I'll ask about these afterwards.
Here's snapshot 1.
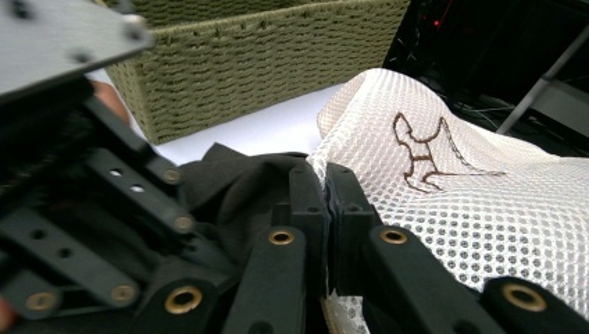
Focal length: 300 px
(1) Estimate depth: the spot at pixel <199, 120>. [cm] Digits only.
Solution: 33.0
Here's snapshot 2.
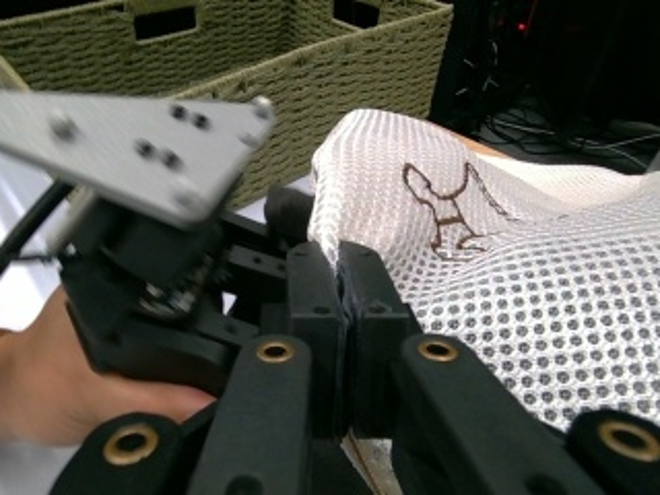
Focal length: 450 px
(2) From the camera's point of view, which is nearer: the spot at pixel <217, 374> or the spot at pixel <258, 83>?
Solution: spot at pixel <217, 374>
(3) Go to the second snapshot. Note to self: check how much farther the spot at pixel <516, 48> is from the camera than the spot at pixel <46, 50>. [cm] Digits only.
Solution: 137.0
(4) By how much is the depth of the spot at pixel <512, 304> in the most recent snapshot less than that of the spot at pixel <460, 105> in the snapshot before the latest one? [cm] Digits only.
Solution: 162.9
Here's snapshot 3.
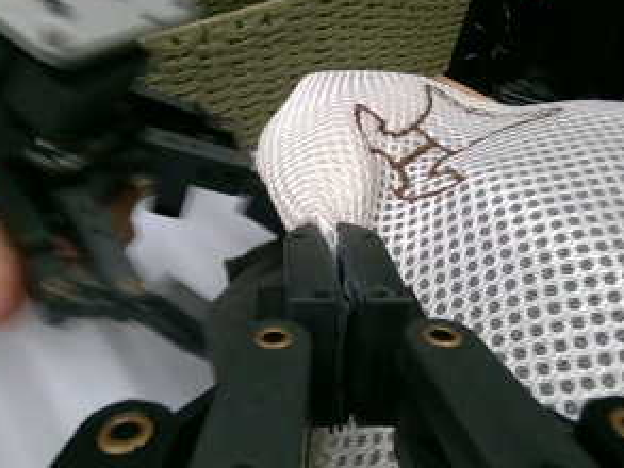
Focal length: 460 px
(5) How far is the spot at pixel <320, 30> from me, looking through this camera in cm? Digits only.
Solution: 36.2
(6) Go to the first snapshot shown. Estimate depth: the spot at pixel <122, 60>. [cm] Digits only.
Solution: 8.4
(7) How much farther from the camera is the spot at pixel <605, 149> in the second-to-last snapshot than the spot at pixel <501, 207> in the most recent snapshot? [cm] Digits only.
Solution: 160.6
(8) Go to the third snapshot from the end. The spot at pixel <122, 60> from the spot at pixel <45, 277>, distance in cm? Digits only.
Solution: 8.1
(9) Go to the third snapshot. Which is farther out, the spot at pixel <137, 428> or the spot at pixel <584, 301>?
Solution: spot at pixel <584, 301>
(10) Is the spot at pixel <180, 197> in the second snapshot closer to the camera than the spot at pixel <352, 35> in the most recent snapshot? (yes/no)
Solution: Yes
